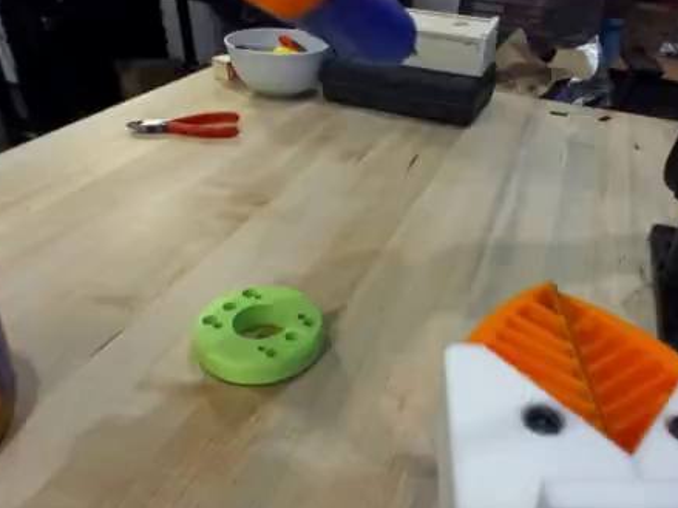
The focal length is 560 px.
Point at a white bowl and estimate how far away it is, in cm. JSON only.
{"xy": [275, 60], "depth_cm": 78.2}
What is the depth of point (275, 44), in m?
0.87
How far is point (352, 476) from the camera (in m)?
0.32
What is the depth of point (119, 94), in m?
2.49
